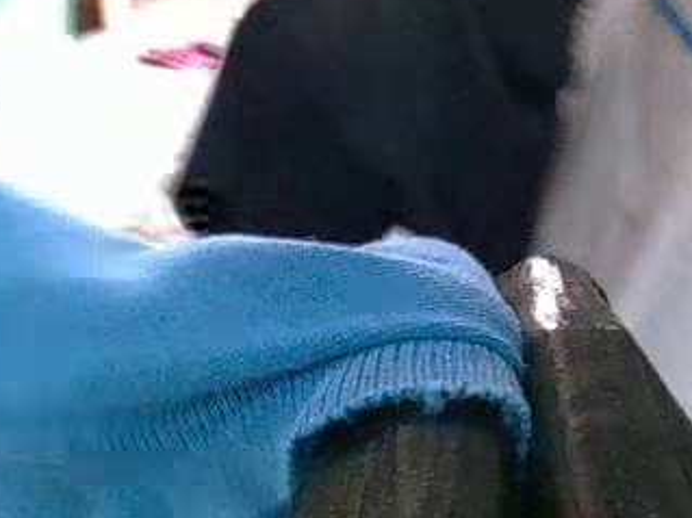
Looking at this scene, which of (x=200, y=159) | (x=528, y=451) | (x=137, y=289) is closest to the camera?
(x=528, y=451)

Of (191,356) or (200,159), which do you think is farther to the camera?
(200,159)

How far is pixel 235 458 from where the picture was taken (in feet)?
0.257

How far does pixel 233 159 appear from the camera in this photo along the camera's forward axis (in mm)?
584

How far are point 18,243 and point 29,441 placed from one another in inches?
1.14

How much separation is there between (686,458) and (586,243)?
679mm

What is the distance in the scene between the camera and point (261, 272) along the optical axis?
0.083 meters

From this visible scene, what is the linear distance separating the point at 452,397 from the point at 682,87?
614mm

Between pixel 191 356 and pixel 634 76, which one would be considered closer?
pixel 191 356

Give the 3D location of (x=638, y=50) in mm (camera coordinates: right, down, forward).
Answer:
(220, -156, 649)

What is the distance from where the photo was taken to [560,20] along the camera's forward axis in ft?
2.226

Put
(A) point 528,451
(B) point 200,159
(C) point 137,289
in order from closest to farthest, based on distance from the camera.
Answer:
(A) point 528,451 → (C) point 137,289 → (B) point 200,159

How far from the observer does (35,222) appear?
0.407ft

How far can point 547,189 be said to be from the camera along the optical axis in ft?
2.437

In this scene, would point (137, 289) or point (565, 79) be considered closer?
point (137, 289)

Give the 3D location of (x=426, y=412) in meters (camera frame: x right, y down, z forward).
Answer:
(0.006, 0.011, 0.064)

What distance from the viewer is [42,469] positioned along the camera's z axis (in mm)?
98

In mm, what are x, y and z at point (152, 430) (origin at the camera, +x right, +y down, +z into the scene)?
(-18, 16, 84)

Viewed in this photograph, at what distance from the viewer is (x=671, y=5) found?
24.18 inches

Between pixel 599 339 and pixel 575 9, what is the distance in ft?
2.221

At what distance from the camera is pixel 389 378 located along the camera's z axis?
0.066 metres

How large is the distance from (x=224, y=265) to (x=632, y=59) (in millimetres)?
633

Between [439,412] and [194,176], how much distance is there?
0.524 metres
